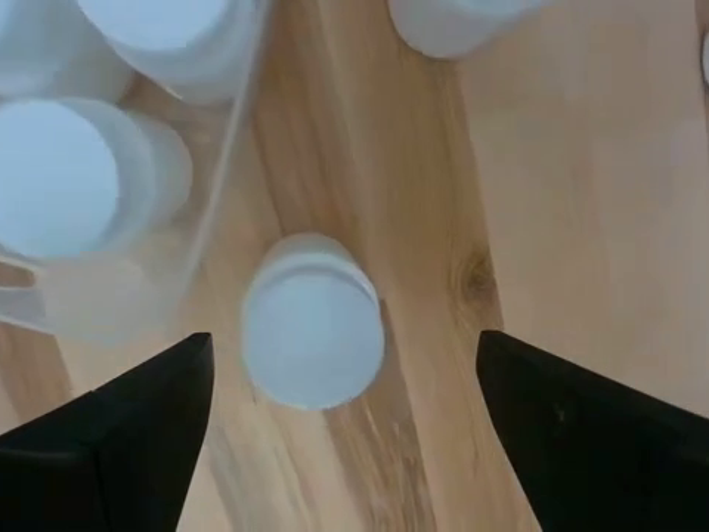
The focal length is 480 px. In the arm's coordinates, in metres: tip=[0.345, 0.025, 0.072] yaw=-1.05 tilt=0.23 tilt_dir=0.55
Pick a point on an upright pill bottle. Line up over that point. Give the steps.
Upright pill bottle: pixel (310, 321)
Spot straight below the gripper: (349, 344)
Error right in the picture ≈ -0.010 m
Error up in the picture ≈ 0.005 m
Picture right, in the arm's axes = (cos(yaw), sin(yaw)) = (cos(-1.05), sin(-1.05)) = (0.498, -0.867)
Picture up, in the arm's axes = (-sin(yaw), cos(yaw)) = (0.867, 0.498)
Move = error right × picture right + error up × picture up = -0.010 × (0.498, -0.867) + 0.005 × (0.867, 0.498) = (-0.001, 0.011) m
Goal = tip + move = (0.345, 0.025) + (-0.001, 0.011) = (0.344, 0.036) m
Length of the move = √((-0.001)² + 0.011²) = 0.011 m
Lined up already (within 0.02 m)? 0.011 < 0.02, so yes
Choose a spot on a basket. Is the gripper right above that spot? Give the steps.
Basket: pixel (219, 163)
Spot straight below the gripper: (349, 344)
Error right in the picture ≈ -0.044 m
Error up in the picture ≈ 0.050 m
Picture right, in the arm's axes = (cos(yaw), sin(yaw)) = (cos(-1.05), sin(-1.05)) = (0.498, -0.867)
Picture up, in the arm's axes = (-sin(yaw), cos(yaw)) = (0.867, 0.498)
Move = error right × picture right + error up × picture up = -0.044 × (0.498, -0.867) + 0.050 × (0.867, 0.498) = (0.021, 0.063) m
Goal = tip + move = (0.345, 0.025) + (0.021, 0.063) = (0.366, 0.088) m
Length of the move = √(0.021² + 0.063²) = 0.066 m
Lined up (within 0.02 m)? 0.066 ≥ 0.02, so no
